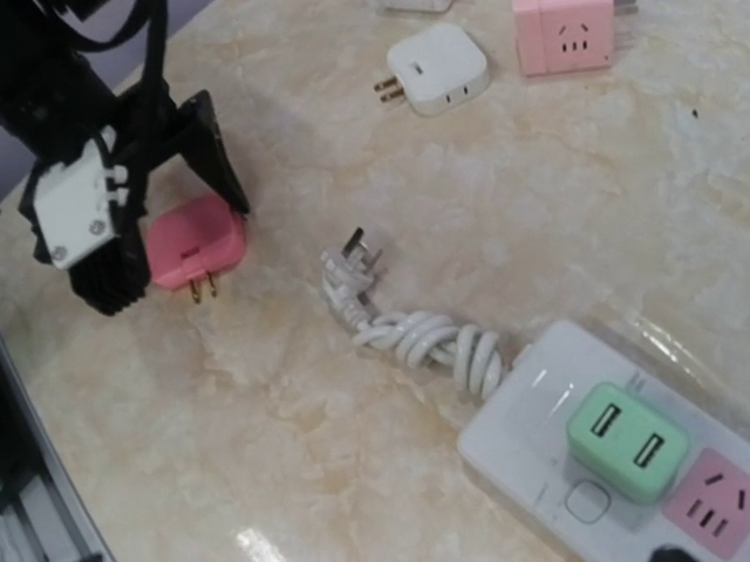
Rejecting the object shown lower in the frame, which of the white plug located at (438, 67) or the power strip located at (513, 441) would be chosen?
the white plug

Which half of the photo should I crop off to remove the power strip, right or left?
right

